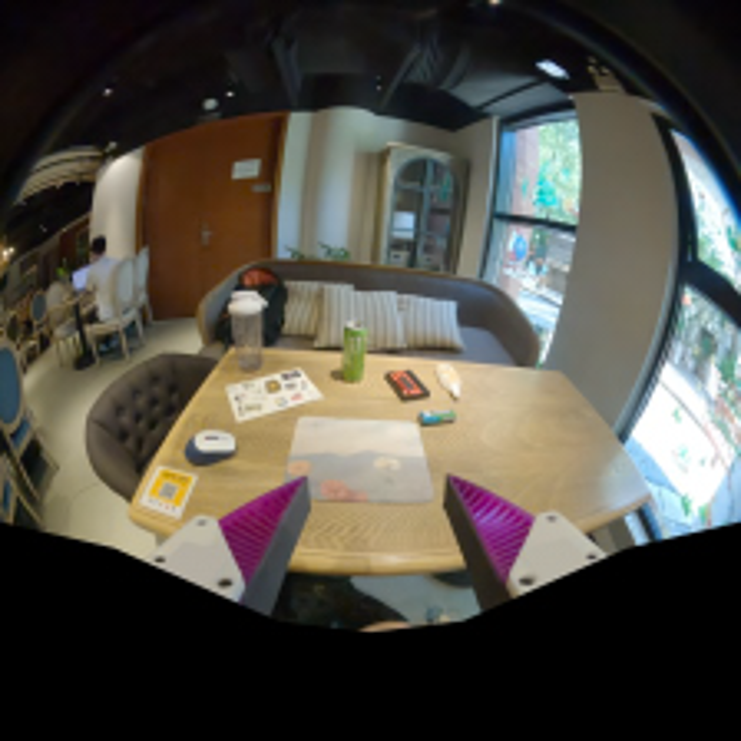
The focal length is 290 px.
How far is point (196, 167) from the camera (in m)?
2.191
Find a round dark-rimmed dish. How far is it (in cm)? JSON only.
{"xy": [213, 444], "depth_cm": 47.3}
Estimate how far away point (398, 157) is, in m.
2.172
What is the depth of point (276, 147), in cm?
232.4
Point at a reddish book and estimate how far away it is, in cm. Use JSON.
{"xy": [405, 385], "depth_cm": 74.1}
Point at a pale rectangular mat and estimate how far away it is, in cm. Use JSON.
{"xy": [365, 458], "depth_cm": 53.2}
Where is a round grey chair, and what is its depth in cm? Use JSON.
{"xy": [140, 411], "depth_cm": 73.3}
